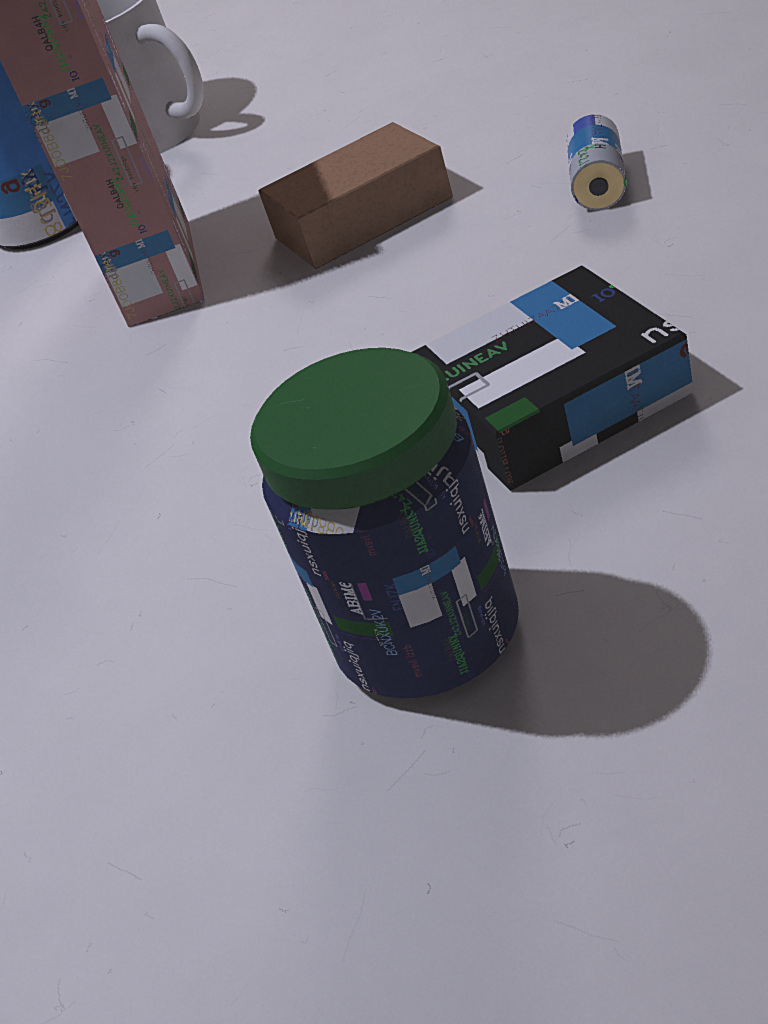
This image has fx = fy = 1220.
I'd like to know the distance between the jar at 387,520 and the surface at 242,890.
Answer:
Approximately 4.6 inches
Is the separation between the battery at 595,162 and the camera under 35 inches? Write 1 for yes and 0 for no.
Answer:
1
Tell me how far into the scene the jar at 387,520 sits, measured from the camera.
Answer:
Approximately 13.2 inches
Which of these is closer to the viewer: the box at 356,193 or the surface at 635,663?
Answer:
The surface at 635,663
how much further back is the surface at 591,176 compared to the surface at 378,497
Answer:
Approximately 9.5 inches
